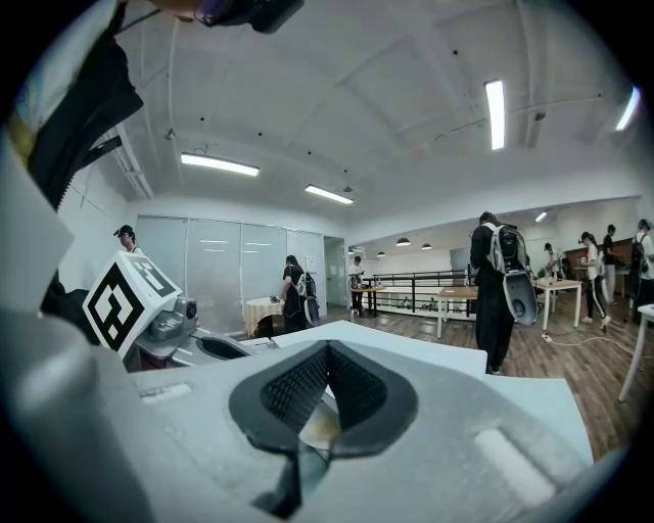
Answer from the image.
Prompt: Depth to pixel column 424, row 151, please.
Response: 2.51 metres

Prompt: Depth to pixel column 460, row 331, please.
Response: 2.05 metres

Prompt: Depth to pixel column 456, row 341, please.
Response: 1.76 metres

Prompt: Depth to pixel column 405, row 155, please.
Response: 2.76 metres

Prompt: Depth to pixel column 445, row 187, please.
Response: 2.81 metres

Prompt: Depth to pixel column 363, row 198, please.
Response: 4.56 metres

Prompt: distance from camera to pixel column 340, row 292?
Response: 4.91 metres

